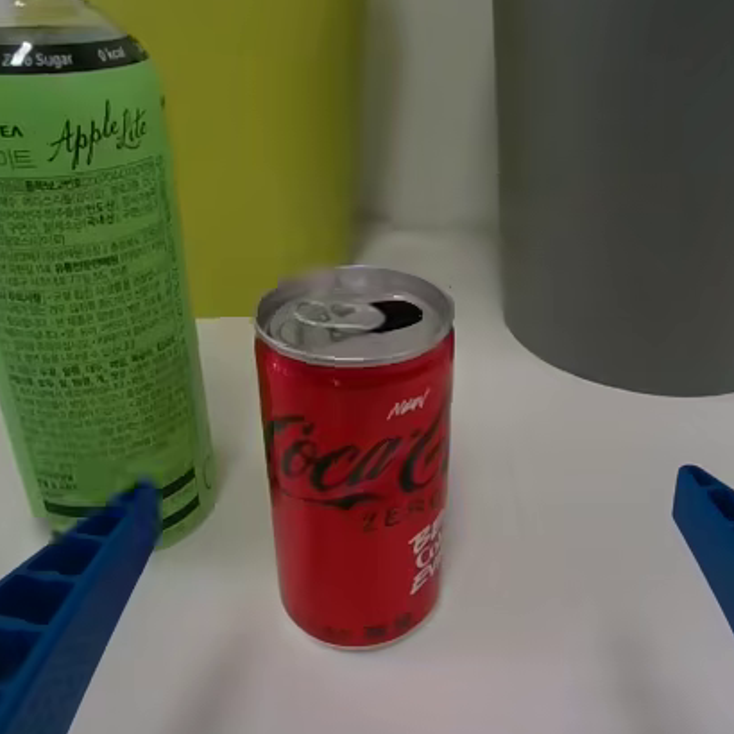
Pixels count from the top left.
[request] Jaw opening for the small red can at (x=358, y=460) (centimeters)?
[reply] 4.9 centimeters
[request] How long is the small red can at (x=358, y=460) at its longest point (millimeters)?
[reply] 113 millimeters
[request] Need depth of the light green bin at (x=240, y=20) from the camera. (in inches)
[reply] 12.9 inches
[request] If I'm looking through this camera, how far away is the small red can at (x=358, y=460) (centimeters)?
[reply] 17.5 centimeters
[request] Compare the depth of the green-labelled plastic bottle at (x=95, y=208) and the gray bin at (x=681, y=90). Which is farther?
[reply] the gray bin
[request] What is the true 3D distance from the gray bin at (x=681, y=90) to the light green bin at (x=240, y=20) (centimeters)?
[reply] 20.0 centimeters
